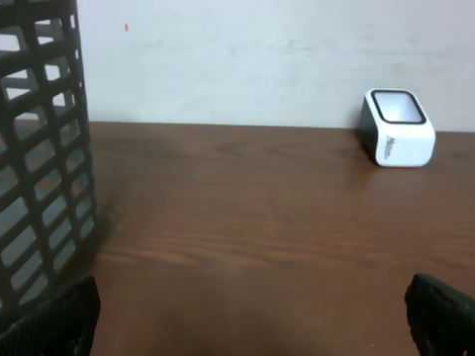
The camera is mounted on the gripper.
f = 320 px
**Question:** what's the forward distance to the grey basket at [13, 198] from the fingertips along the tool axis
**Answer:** Something like 0.093 metres.

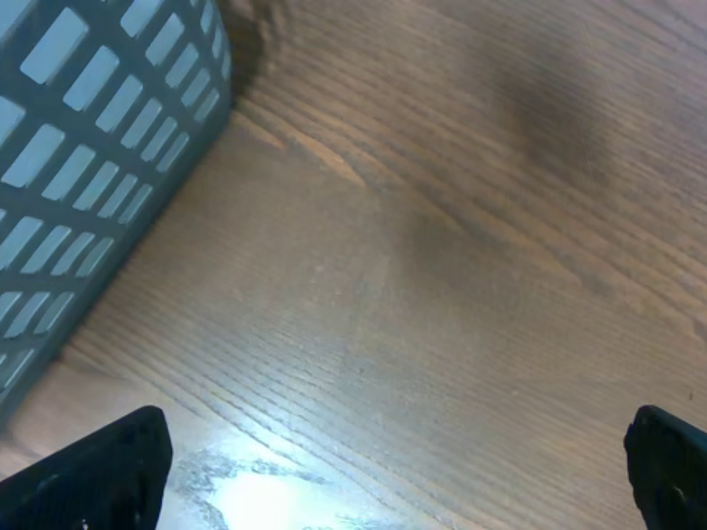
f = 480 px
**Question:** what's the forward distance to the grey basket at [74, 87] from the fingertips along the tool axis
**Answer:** Something like 0.117 metres.

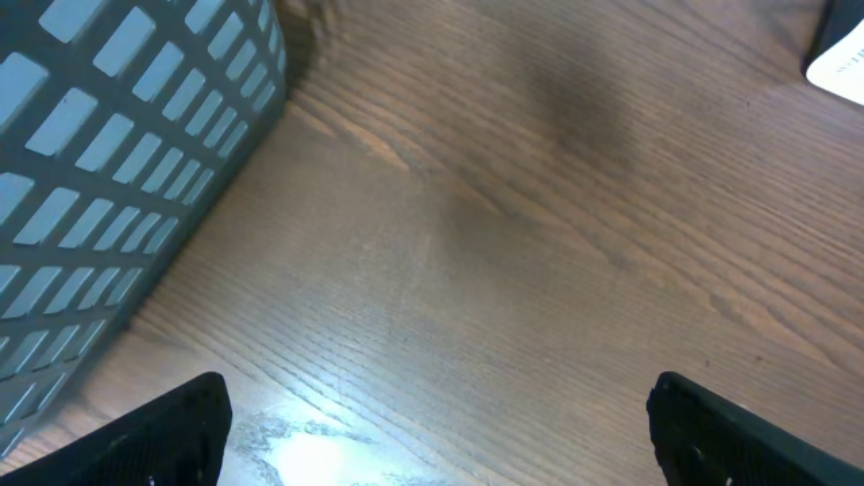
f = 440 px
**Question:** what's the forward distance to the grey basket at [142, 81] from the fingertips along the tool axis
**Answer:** Something like 0.117 metres.

